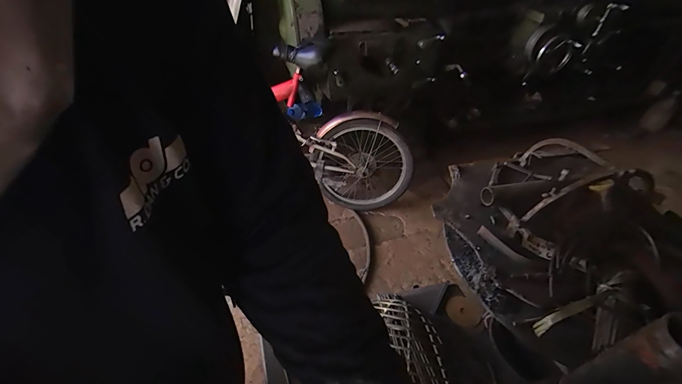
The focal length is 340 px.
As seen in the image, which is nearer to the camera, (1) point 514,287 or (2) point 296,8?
(1) point 514,287

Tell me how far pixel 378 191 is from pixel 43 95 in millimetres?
1616

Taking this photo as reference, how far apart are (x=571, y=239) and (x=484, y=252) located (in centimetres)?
13.7

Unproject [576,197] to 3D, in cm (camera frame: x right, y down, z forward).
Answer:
(40.5, 1.0, 59.1)

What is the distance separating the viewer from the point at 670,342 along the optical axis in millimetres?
268

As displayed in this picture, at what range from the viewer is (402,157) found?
158.0 centimetres

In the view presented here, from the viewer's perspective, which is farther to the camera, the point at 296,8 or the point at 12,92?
the point at 296,8

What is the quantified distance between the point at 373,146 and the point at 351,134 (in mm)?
115

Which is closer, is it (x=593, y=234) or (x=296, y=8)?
(x=593, y=234)

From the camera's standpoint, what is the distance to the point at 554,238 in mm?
553

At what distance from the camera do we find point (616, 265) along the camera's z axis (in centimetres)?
51.3

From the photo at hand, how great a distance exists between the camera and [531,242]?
0.550 m

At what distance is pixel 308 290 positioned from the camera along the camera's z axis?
265 millimetres

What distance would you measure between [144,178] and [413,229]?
1.604m

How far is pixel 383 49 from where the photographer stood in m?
1.466

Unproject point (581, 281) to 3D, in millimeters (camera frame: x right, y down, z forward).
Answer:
(348, 130, 498)

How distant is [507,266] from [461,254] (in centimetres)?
6.8

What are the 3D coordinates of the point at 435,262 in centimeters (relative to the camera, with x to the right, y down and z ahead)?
(43.2, 32.2, 156.8)

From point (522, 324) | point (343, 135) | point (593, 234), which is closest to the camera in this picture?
point (522, 324)

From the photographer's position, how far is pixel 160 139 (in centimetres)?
17.8

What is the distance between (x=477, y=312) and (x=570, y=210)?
0.326m

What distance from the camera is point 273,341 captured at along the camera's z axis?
288 millimetres

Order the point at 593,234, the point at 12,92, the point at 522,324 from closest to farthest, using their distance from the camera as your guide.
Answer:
the point at 12,92
the point at 522,324
the point at 593,234
